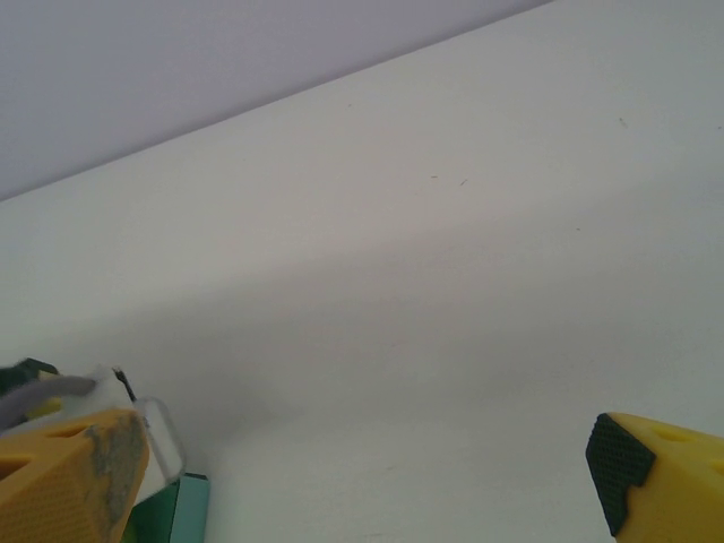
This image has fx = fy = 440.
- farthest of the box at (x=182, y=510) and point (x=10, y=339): Point (x=10, y=339).
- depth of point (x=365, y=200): 40.2 cm.
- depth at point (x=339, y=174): 43.5 cm.
